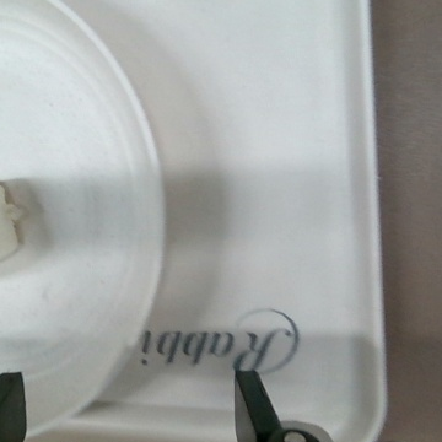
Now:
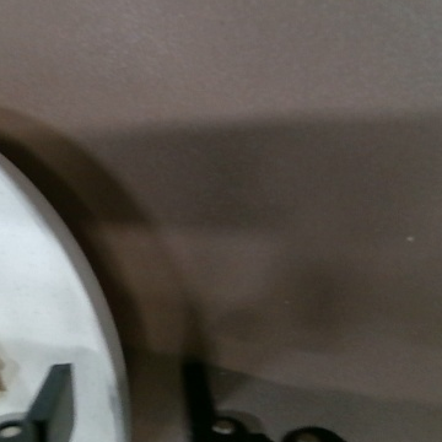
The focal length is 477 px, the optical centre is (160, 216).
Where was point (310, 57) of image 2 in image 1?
out of view
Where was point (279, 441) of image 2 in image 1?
on the gripper
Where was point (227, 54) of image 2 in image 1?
out of view
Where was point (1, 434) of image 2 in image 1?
on the gripper
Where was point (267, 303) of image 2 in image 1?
out of view
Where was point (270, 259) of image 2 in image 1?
out of view
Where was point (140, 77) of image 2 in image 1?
out of view
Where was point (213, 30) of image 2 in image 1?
out of view
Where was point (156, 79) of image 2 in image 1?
out of view
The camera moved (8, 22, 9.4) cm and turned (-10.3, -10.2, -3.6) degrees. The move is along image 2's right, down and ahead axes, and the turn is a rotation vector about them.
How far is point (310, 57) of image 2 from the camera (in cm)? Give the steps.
In image 1: out of view, so can't triangulate
Depth ≈ 11.7 cm
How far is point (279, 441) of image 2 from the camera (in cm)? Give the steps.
In image 1: it moves with the camera, so can't triangulate
Depth ≈ 14.8 cm
